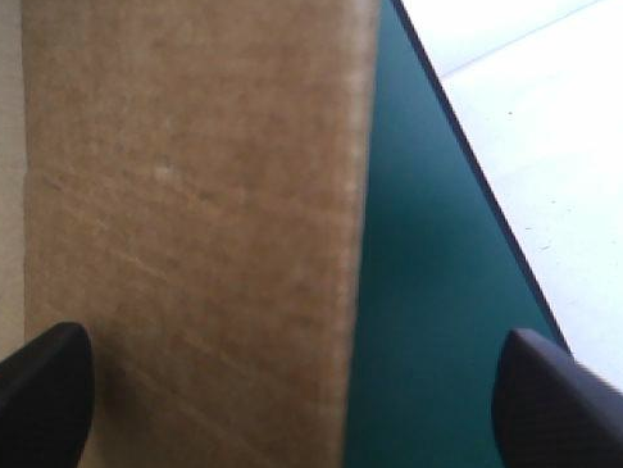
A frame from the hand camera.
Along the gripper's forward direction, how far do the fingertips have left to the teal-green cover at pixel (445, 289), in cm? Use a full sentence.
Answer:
Counting only the direction the gripper points, the teal-green cover at pixel (445, 289) is ahead of the jaw tips by 6.8cm.
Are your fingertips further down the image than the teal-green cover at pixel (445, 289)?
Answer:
Yes.
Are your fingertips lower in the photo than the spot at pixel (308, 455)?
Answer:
No.
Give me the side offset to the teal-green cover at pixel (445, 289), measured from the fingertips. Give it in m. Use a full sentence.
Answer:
Seen from the wrist camera, the teal-green cover at pixel (445, 289) is offset from the fingertips by 0.046m to the right.
